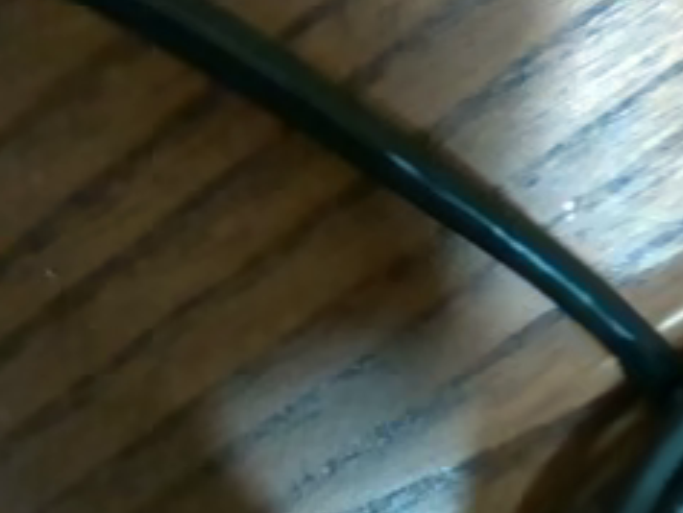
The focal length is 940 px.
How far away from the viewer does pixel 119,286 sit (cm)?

9.0

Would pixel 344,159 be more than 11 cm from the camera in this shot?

No

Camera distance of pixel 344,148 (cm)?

8.5

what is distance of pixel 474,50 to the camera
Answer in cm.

8.5

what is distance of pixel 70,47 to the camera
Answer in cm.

8.4

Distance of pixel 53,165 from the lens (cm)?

8.7

